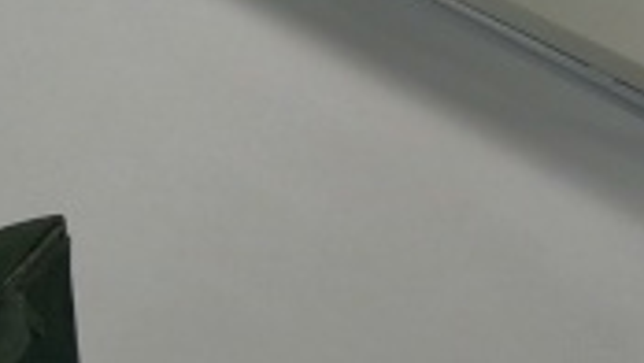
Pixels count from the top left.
* **point (375, 138) minus point (394, 305) depth:** 3.7cm
* **farther from camera (point (242, 87) vs point (153, 316)):** point (242, 87)
* **point (534, 309) depth estimate:** 22.2cm
* **range to point (216, 94):** 27.0cm
* **distance from camera to point (164, 190):** 24.5cm
* **point (375, 138)–point (534, 309) distance:** 7.4cm
